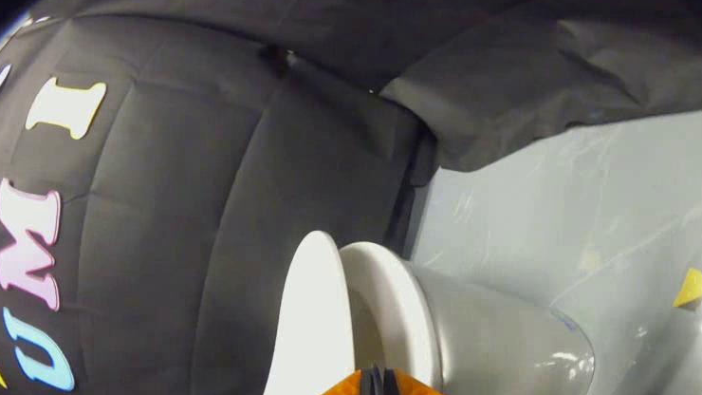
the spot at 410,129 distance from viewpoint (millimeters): 1116
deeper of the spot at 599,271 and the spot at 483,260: spot at 483,260
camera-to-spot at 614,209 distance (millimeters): 420
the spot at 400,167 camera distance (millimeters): 1106
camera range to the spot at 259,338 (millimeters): 836
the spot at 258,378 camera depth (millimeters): 822
